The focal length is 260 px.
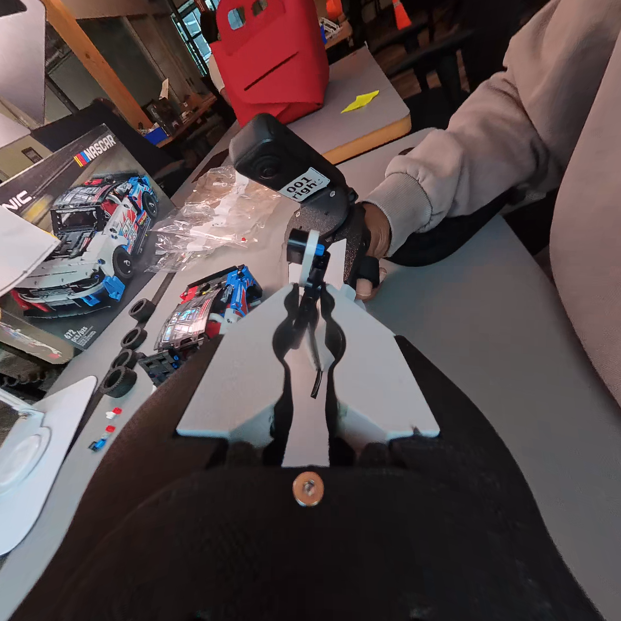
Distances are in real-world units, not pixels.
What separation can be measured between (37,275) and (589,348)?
2.406 feet

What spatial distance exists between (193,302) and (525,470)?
359 mm

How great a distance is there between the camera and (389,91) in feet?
2.168

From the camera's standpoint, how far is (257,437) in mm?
68

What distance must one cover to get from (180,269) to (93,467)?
360 millimetres

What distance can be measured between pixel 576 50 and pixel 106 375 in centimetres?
63.9

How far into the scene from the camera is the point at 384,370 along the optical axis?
0.267ft

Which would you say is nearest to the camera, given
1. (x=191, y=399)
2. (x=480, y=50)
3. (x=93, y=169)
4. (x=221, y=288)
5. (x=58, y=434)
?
(x=191, y=399)

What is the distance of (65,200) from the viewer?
1.577 ft

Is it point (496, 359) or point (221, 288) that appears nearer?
point (496, 359)

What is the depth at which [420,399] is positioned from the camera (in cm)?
7.2

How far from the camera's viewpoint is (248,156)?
18.3 cm

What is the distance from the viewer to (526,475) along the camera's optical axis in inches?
6.59

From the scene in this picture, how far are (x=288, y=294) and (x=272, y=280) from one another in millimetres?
299

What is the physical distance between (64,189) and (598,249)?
0.738 meters

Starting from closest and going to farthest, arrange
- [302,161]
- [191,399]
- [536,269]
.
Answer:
[191,399], [302,161], [536,269]

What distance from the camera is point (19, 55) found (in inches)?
14.92

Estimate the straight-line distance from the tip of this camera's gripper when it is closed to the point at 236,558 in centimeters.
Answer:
12.4

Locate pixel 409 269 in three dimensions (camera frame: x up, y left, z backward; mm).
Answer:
(49, -120, -315)

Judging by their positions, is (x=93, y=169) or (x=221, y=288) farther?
(x=93, y=169)

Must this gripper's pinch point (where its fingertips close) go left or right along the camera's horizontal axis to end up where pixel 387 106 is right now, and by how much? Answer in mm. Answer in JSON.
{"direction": "right", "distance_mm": 178}

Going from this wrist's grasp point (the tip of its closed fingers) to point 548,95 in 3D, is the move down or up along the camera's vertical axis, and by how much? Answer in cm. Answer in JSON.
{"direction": "up", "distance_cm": 18.5}

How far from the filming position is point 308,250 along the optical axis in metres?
0.114

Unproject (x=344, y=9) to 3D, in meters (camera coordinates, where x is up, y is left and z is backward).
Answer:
(3.423, -0.388, -2.960)

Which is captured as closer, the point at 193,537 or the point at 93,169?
the point at 193,537

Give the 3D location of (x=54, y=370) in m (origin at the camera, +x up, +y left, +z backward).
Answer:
(-0.384, 1.627, -1.658)

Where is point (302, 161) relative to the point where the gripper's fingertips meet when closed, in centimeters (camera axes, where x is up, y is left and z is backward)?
(10.0, 0.6, -4.7)
